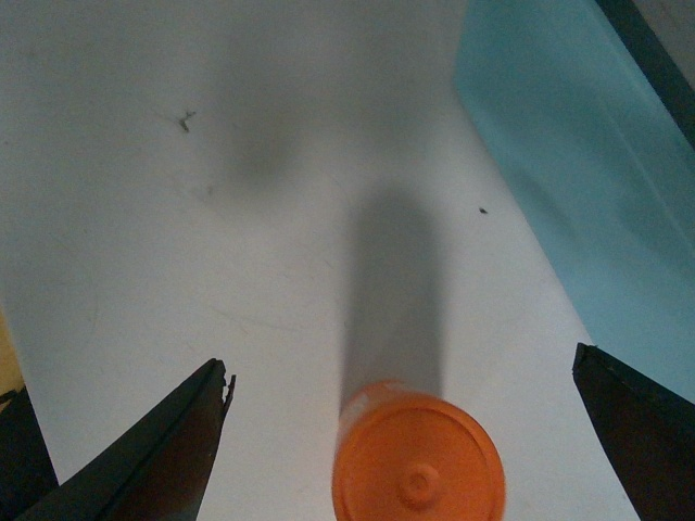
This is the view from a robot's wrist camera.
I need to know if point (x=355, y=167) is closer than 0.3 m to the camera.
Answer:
yes
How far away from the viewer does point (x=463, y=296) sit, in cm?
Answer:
Approximately 19.7 cm.
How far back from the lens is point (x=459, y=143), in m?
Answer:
Depth: 0.206 m.
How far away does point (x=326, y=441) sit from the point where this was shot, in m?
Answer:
0.181 m from the camera.
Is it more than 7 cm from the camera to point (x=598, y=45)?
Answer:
yes
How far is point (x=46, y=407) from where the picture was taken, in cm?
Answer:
18.0 cm, roughly.
